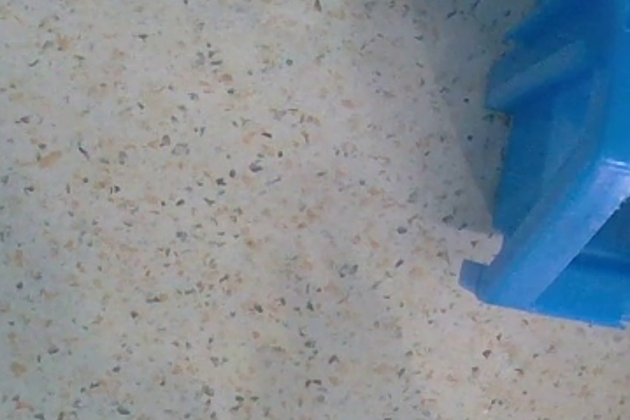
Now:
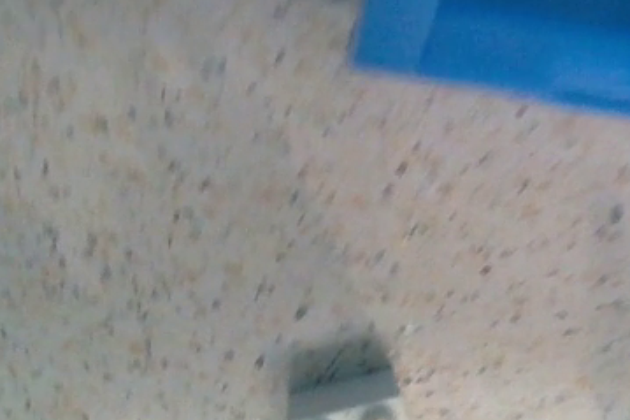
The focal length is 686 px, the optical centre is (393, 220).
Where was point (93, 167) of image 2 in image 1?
[247, 341]
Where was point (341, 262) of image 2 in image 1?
out of view
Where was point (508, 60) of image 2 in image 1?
[593, 302]
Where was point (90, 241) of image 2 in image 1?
[237, 400]
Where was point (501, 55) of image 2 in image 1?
[588, 298]
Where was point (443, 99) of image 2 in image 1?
hidden
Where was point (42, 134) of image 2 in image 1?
[211, 314]
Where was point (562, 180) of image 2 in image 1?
[612, 366]
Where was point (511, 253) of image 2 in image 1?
out of view
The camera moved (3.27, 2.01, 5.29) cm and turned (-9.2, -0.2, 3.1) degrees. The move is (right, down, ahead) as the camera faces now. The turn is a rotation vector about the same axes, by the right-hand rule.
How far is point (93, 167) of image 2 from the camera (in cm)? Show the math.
Same point in image 1: (247, 341)
Lens distortion: small
Corrected for the turn = (247, 341) rotated by (9.2, 0.2, -3.1) degrees = (256, 237)
Disparity in x = 256 − 93 = 163 px
Pixels from centre = 256 − 393 = -137 px
Depth = (focal length × move right − pixels from centre × move ahead) ÷ disparity = (686 × 3.27 − (-137) × 5.29) ÷ 163 = (2243.22 − (-724.73)) ÷ 163 = 2967.95 ÷ 163 = 18.2 cm
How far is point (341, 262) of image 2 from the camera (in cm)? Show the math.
Same point in image 1: out of view, so can't triangulate
Depth ≈ 19.2 cm
